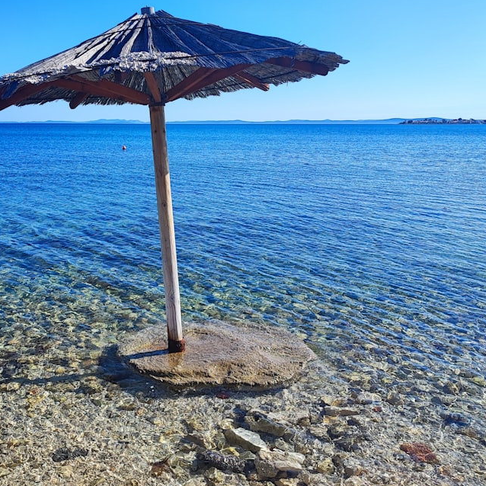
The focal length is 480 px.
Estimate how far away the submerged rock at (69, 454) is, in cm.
458.6
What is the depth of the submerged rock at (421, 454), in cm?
460.2
